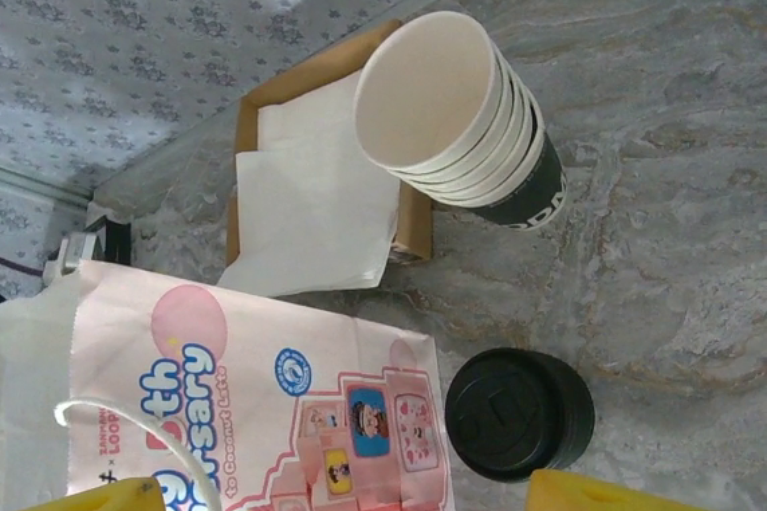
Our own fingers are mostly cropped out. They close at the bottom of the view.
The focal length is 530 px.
Input: How far left/right must the TCP travel to sit in line with the bag at (x=306, y=411)? Give it in metres. A rough figure will do.
Output: 0.02 m to the left
Input: How far does the hand need to go straight ahead to be even with the bag at (x=306, y=411)? Give it in metres. A rough figure will do.
Output: 0.18 m
